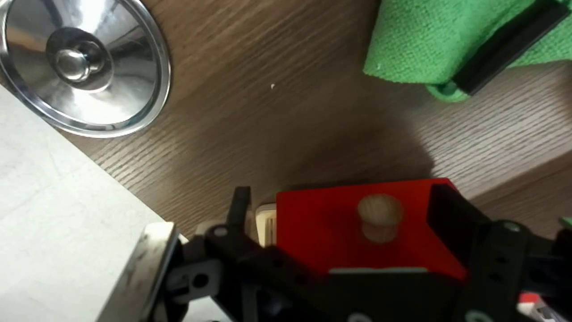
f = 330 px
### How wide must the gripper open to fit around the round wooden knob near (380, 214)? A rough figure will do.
2 centimetres.

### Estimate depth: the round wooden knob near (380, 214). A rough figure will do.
16 centimetres.

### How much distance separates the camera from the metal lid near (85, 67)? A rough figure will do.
19 centimetres.

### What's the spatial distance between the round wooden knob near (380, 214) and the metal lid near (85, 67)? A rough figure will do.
18 centimetres.

